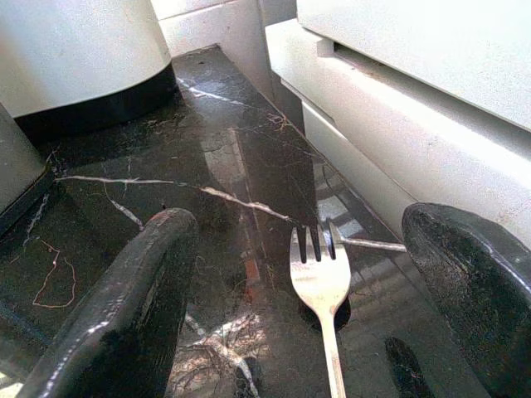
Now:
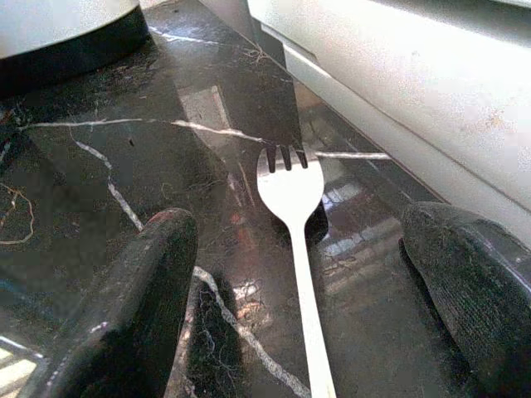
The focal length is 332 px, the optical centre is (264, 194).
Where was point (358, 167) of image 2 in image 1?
[378, 257]
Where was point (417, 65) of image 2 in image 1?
[433, 155]
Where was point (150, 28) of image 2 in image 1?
[178, 80]
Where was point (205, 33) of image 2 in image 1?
[230, 91]
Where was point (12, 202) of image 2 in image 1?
[54, 262]
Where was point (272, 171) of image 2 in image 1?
[304, 260]
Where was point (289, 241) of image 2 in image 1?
[317, 332]
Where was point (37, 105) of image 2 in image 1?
[72, 155]
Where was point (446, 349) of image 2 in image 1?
out of view
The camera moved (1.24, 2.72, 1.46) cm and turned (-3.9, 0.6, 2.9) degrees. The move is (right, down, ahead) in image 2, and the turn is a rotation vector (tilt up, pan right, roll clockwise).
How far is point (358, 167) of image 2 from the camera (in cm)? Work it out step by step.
In image 1: (378, 257)
Lens distortion: small
Without the rotation = (378, 257) rotated by (3.9, -0.6, -2.9) degrees = (375, 228)
Shift in y = 228 - 167 = 61 px
Pixels from centre = 228 - 194 = 34 px
Depth = (focal length * move down - pixels from centre * move ahead) / shift = (332 * 2.72 - 34 * 1.46) / 61 = (903.04 - 49.64) / 61 = 853.4 / 61 = 14.0 cm
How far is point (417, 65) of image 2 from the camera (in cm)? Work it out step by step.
In image 1: (433, 155)
Lens distortion: small
Without the rotation = (433, 155) rotated by (3.9, -0.6, -2.9) degrees = (428, 124)
Shift in y = 124 - 65 = 59 px
Pixels from centre = 124 - 194 = -70 px
Depth = (focal length * move down - pixels from centre * move ahead) / shift = (332 * 2.72 - (-70) * 1.46) / 59 = (903.04 - (-102.2)) / 59 = 1005.24 / 59 = 17.0 cm
